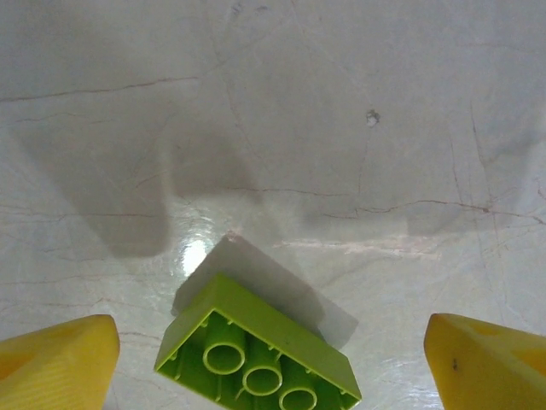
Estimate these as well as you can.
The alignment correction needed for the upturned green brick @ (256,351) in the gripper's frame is 5 mm left and 20 mm down.
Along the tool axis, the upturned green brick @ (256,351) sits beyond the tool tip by 11 mm.
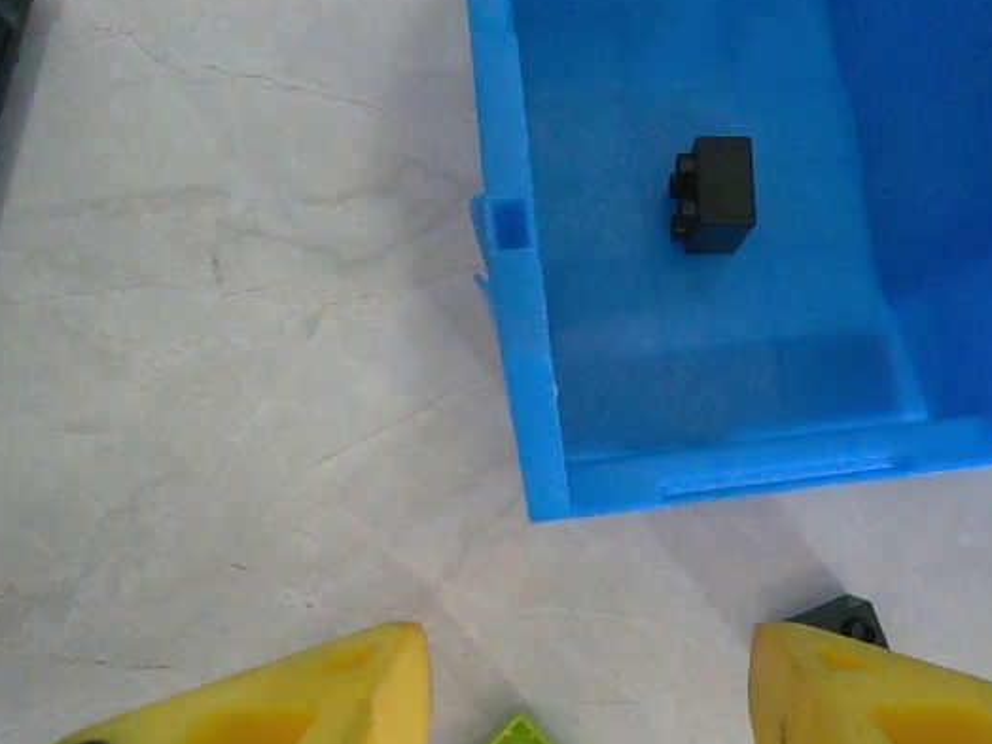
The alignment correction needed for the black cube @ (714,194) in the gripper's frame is 44 mm right and 20 mm up.
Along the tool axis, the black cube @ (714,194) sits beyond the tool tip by 185 mm.
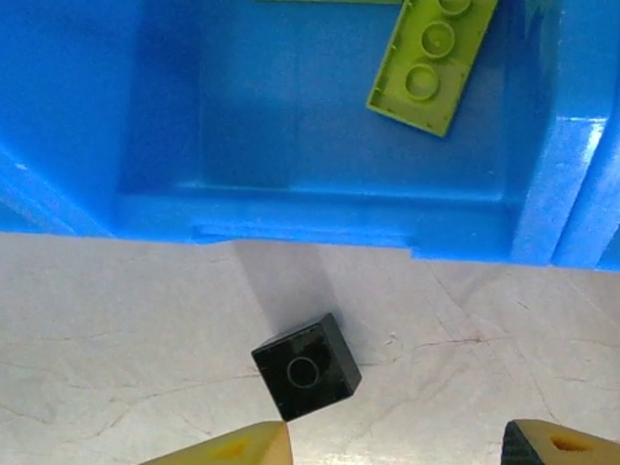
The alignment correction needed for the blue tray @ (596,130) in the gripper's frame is 37 mm right and 49 mm up.
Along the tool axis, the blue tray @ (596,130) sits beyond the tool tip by 31 mm.
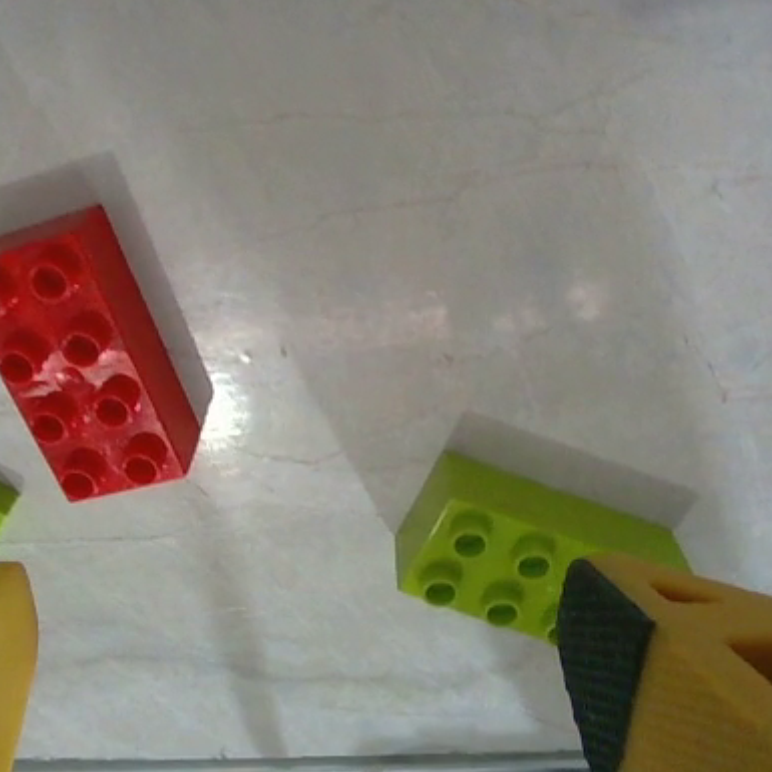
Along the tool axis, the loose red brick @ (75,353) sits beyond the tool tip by 80 mm.
